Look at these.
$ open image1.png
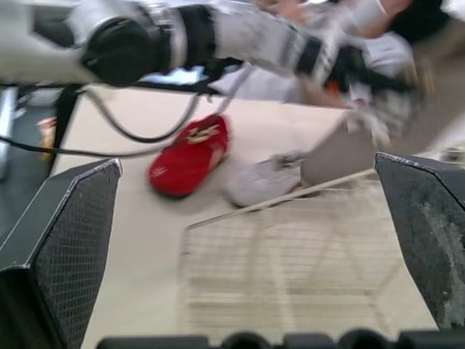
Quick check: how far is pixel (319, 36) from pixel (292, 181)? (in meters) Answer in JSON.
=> {"value_m": 0.192}
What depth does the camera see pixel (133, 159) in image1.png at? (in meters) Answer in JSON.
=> {"value_m": 0.549}
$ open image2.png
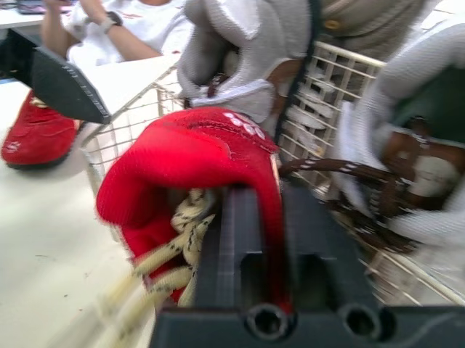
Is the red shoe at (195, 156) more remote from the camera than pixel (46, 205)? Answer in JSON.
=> {"value": false}
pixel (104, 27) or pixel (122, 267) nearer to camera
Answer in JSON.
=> {"value": "pixel (122, 267)"}
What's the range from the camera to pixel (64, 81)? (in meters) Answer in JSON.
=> {"value_m": 0.167}
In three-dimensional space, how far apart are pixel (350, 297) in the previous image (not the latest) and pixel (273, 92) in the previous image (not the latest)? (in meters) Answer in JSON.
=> {"value_m": 0.620}
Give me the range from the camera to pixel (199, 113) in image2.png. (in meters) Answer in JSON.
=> {"value_m": 0.102}
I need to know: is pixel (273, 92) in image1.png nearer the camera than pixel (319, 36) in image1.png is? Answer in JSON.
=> {"value": false}
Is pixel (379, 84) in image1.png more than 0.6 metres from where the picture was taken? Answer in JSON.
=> {"value": false}
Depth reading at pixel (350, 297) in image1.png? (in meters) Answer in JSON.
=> {"value_m": 0.429}
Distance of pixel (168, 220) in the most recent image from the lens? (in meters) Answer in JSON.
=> {"value_m": 0.101}
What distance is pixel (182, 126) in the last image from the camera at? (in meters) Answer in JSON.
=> {"value_m": 0.091}
